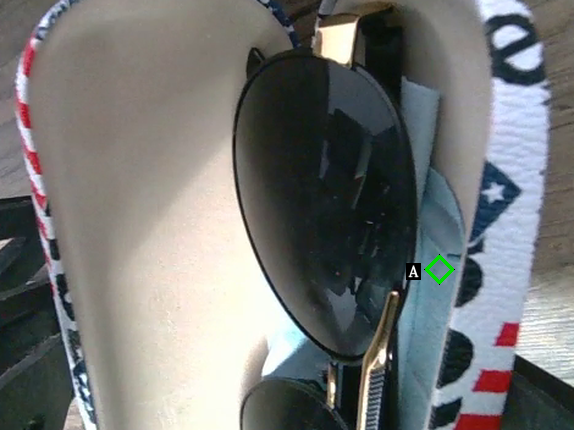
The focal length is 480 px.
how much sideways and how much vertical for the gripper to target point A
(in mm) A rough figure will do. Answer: Approximately 27 millimeters right and 30 millimeters up.
